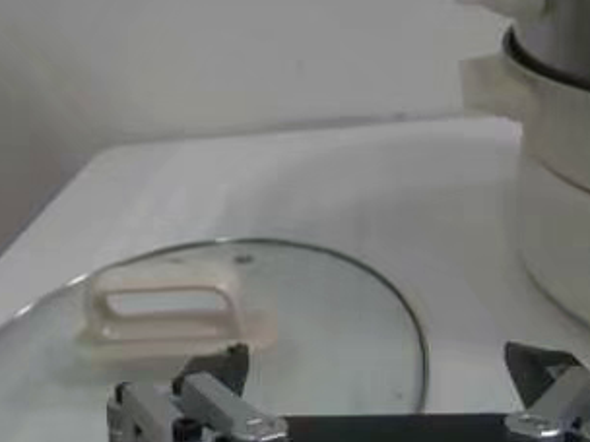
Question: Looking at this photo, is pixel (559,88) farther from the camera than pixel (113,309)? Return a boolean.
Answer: False

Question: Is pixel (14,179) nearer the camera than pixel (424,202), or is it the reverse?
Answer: Should be pixel (424,202).

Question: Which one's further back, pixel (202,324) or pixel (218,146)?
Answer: Pixel (218,146) sits farther back.

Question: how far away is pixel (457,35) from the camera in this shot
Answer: That's 25.7 in.

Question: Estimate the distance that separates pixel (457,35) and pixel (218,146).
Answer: That's roughly 11.0 in.

